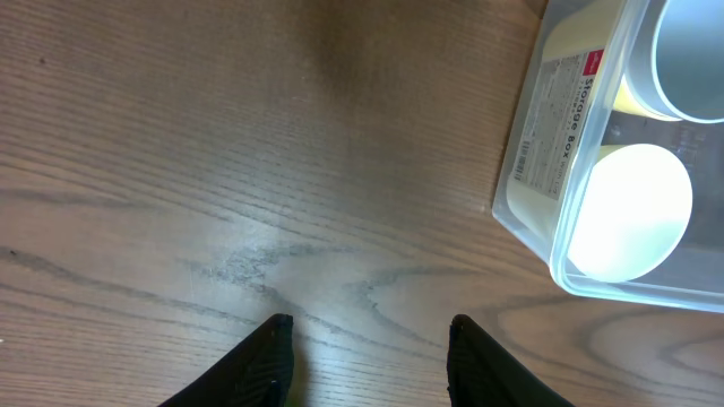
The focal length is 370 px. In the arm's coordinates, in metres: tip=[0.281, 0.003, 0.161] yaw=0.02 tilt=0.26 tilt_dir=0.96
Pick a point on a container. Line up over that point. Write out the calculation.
Container: pixel (594, 117)
Spot straight below the gripper: (325, 195)
Error right in the image ≈ 0.125 m
Error up in the image ≈ 0.057 m
Image right, in the arm's axes = (cos(yaw), sin(yaw)) = (cos(0.02), sin(0.02)) = (1.000, 0.020)
Image up, in the arm's axes = (-sin(yaw), cos(yaw)) = (-0.020, 1.000)
Move = error right · image right + error up · image up = 0.125 · (1.000, 0.020) + 0.057 · (-0.020, 1.000) = (0.124, 0.060) m
Target = tip + move = (0.281, 0.003) + (0.124, 0.060) = (0.405, 0.063) m
Length of the move = √(0.124² + 0.060²) = 0.138 m
Already lined up (within 0.02 m)? 0.138 ≥ 0.02, so no
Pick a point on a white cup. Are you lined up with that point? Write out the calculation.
White cup: pixel (674, 69)
Spot straight below the gripper: (325, 195)
Error right in the image ≈ 0.169 m
Error up in the image ≈ 0.080 m
Image right, in the arm's axes = (cos(yaw), sin(yaw)) = (cos(0.02), sin(0.02)) = (1.000, 0.020)
Image up, in the arm's axes = (-sin(yaw), cos(yaw)) = (-0.020, 1.000)
Move = error right · image right + error up · image up = 0.169 · (1.000, 0.020) + 0.080 · (-0.020, 1.000) = (0.167, 0.083) m
Target = tip + move = (0.281, 0.003) + (0.167, 0.083) = (0.448, 0.086) m
Length of the move = √(0.167² + 0.083²) = 0.186 m
Lined up (within 0.02 m)? 0.186 ≥ 0.02, so no
